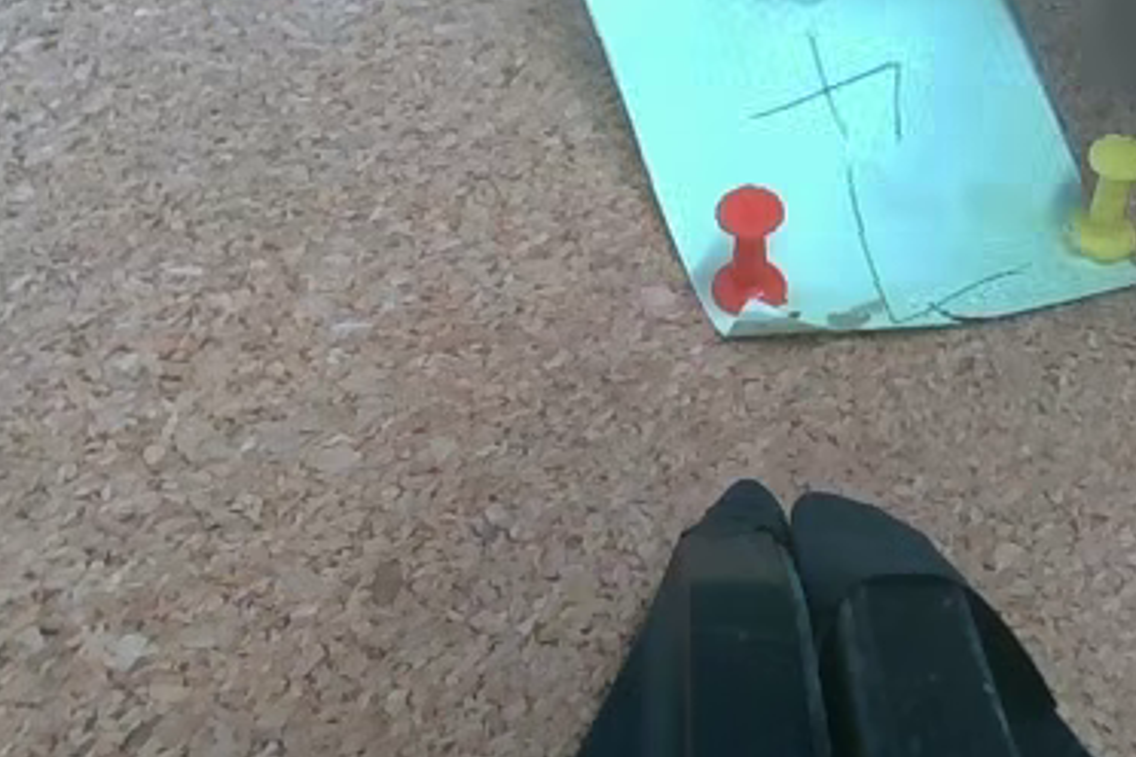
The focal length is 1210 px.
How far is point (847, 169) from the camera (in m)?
0.143
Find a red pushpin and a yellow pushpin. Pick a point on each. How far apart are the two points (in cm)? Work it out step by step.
Red pushpin: pixel (749, 245), depth ≈ 12.3 cm
Yellow pushpin: pixel (1110, 199), depth ≈ 13.4 cm
Difference in the image plane ≈ 4.1 cm
Depth difference = 13.4 − 12.3 = 1.1 cm
Straight-line distance = √(difference in the image plane² + depth difference²) = √(4.1² + 1.1²) = 4.2 cm
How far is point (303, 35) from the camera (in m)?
0.155
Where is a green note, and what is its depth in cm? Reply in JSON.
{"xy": [841, 74], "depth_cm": 15.0}
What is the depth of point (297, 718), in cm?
9.5
